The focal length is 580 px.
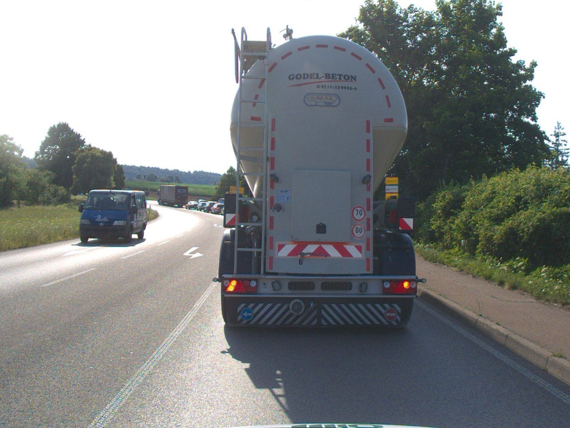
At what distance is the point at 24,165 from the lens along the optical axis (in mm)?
77648

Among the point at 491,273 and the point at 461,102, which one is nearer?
the point at 491,273

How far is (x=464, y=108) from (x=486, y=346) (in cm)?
2108

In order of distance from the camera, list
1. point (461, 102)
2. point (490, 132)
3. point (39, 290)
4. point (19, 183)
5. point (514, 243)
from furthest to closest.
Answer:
point (19, 183), point (461, 102), point (490, 132), point (514, 243), point (39, 290)

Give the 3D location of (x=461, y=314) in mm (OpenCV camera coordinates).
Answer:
(2598, 1409, 8397)

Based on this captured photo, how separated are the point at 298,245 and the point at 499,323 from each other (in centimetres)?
275

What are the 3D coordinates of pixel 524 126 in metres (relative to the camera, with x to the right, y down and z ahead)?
(11.33, -3.95, 26.75)

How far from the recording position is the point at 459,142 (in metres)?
28.7

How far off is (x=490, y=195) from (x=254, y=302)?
10.6 metres

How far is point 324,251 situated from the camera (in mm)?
7047

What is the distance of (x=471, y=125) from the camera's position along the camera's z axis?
25796 mm

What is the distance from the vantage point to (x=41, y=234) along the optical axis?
77.4 feet

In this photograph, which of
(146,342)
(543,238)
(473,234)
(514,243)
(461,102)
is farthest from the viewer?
(461,102)

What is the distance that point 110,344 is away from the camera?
657cm

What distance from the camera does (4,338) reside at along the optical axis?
6819 mm

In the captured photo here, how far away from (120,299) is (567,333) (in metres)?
6.92

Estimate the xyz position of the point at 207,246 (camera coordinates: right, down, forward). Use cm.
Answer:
(-306, 124, 2300)

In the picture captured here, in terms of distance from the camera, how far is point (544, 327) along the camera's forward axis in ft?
22.9

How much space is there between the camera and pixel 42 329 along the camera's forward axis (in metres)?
7.32

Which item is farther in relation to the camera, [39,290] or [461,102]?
[461,102]

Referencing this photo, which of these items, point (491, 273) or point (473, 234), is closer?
point (491, 273)

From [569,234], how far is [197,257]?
11012 mm

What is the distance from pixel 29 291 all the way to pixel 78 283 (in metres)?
1.25
